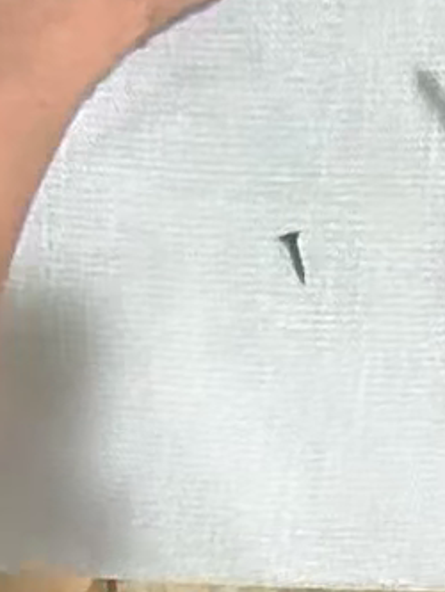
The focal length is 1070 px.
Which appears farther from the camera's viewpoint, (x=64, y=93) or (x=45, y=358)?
(x=45, y=358)

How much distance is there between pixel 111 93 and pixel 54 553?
0.17 meters

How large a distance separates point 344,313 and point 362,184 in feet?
0.15

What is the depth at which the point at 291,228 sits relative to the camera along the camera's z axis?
1.287 feet

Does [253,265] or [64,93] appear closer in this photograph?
[64,93]

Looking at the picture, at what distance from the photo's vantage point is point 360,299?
39.4 centimetres

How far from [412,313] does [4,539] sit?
0.17 m

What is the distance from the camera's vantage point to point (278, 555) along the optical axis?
0.40m

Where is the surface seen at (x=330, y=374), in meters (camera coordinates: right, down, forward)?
(0.039, 0.029, 0.396)

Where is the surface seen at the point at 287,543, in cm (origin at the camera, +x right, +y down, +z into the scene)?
(2.5, 9.3, 39.7)

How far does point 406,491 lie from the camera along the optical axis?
39.5 centimetres

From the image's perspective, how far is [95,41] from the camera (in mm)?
348

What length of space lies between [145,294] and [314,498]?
9.9 cm

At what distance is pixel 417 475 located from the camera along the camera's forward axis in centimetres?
39.6

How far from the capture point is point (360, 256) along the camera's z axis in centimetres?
39.3

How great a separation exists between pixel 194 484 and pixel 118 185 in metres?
0.11

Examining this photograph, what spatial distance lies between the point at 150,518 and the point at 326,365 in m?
0.09

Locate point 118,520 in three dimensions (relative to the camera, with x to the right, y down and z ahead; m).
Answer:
(-0.039, 0.085, 0.398)

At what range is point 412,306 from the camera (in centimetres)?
39.4

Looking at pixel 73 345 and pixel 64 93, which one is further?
pixel 73 345

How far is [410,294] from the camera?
394 millimetres
